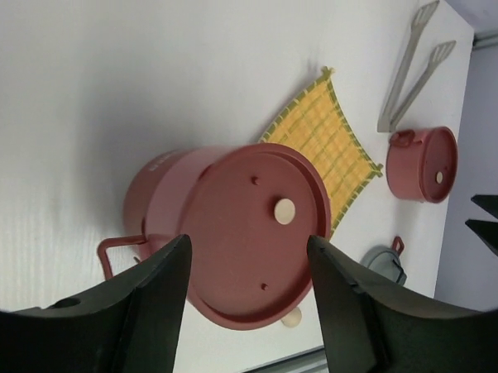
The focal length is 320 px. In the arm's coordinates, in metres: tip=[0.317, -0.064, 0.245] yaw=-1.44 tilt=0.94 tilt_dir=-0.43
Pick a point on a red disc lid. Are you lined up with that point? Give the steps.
Red disc lid: pixel (256, 207)
Where the gripper would land if it went straight down: (173, 216)
Offset right in the image ≈ 0.060 m
Offset up in the image ≈ 0.003 m
Image right, in the arm's axes = (cos(yaw), sin(yaw)) = (cos(-1.44), sin(-1.44)) = (0.130, -0.991)
Image up, in the arm's axes = (-sin(yaw), cos(yaw)) = (0.991, 0.130)
Move = offset right × image right + offset up × image up = 0.060 × (0.130, -0.991) + 0.003 × (0.991, 0.130) = (0.011, -0.059) m
Target = tip + move = (0.317, -0.064) + (0.011, -0.059) = (0.328, -0.123) m
Length of the move = √(0.011² + (-0.059)²) = 0.060 m
Lined up (within 0.02 m)? 0.060 ≥ 0.02, so no
